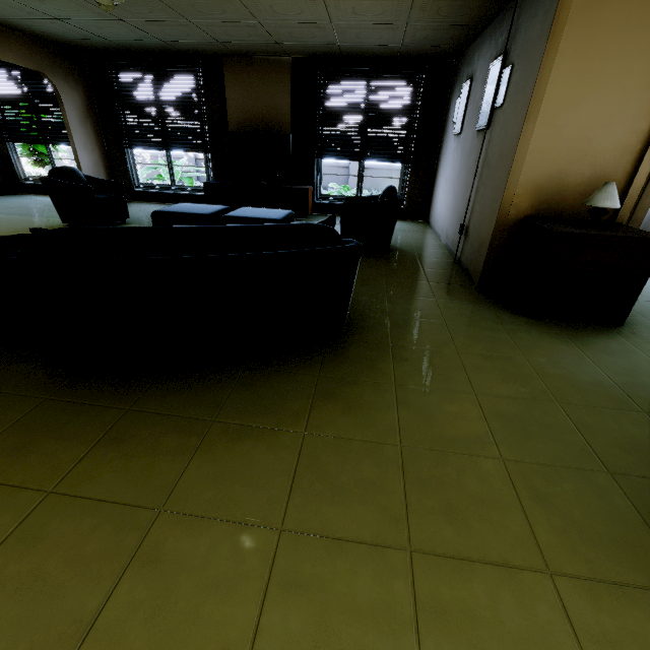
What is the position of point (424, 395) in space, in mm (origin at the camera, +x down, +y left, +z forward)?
(439, -616, 2021)

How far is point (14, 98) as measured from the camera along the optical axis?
7043 millimetres

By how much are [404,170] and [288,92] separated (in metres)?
2.72

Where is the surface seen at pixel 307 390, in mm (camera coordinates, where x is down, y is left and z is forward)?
(406, 110, 2016)

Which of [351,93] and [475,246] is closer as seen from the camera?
[475,246]

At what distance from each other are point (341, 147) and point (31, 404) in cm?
664

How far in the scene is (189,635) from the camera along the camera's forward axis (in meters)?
0.99

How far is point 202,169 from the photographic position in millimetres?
11461

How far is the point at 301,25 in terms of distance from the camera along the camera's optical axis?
14.9 feet

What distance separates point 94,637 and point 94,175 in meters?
8.67

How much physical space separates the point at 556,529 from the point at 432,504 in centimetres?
49

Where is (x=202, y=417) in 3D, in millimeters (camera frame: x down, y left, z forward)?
(508, 669, 1776)

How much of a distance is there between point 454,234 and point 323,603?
480cm

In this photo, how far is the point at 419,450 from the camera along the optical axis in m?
1.65

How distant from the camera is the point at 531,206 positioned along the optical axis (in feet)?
10.6

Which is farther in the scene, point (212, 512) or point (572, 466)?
point (572, 466)

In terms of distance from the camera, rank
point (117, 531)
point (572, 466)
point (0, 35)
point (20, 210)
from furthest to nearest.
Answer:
point (20, 210), point (0, 35), point (572, 466), point (117, 531)

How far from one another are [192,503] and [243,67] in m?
7.53

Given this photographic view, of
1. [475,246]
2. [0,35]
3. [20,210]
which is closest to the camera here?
[475,246]

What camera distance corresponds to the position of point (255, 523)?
4.24ft

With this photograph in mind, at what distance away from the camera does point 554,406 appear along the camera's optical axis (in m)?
1.98

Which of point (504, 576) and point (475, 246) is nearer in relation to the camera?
point (504, 576)

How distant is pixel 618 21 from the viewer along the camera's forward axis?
8.37 feet
